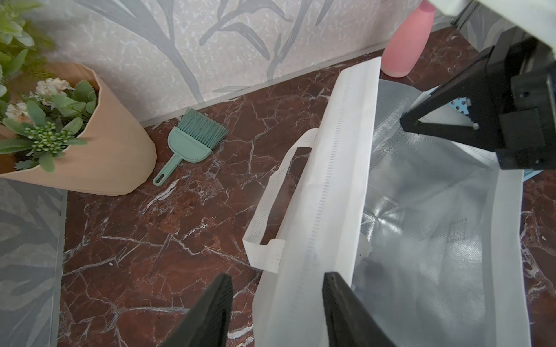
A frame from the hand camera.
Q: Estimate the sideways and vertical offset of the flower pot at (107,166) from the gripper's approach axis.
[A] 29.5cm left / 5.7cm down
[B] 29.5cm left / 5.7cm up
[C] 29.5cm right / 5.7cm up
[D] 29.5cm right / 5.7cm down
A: A
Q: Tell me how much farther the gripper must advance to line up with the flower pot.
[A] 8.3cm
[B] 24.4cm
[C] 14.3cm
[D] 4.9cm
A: B
